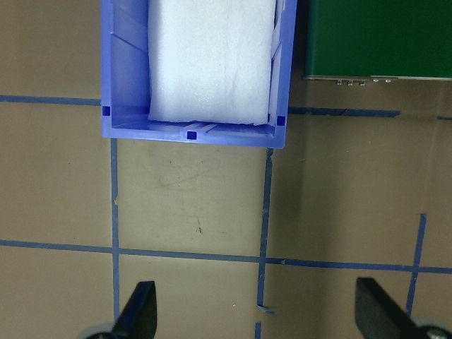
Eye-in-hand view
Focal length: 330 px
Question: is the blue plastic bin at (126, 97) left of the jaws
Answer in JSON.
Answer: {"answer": true}

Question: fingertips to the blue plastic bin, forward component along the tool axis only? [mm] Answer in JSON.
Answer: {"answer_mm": 243}

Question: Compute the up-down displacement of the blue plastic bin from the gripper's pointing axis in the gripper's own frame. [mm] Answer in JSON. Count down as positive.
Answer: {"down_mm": -118}

